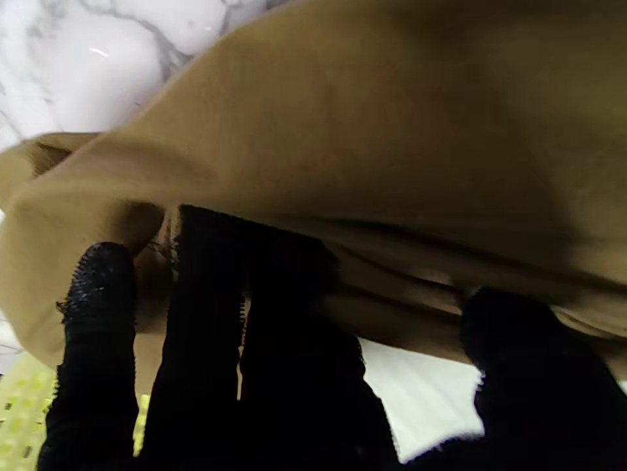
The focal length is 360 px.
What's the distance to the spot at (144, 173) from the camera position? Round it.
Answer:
0.11 m
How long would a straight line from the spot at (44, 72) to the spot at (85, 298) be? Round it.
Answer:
0.09 m
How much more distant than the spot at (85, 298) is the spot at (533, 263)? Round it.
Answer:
0.02 m
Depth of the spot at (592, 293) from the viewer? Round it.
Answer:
0.12 m
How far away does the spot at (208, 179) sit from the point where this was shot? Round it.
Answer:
0.11 m
